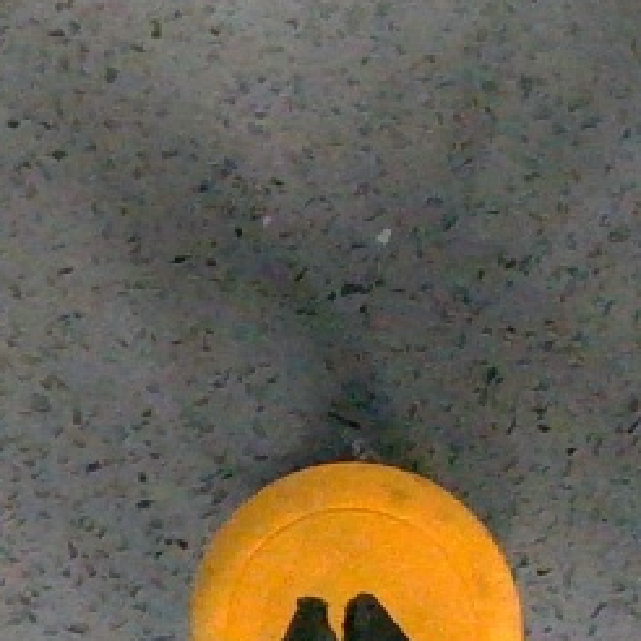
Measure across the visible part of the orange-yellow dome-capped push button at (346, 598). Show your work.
Physical size ≈ 3.7 cm
Edges: (193, 602), (516, 595)
Apparent size = √((516 − 193)² + (602 − 595)²) = 323 px
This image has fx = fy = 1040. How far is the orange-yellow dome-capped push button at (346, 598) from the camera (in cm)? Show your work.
Distance from the camera = focal length × physical size ÷ apparent size = 1040 × 3.7 ÷ 323 = 11.9 cm
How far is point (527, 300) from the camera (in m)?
0.180
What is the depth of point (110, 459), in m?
0.194
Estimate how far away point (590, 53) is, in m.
0.182
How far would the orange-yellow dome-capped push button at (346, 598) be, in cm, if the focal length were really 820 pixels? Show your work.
Distance from the camera = focal length × physical size ÷ apparent size = 820 × 3.7 ÷ 323 = 9.4 cm
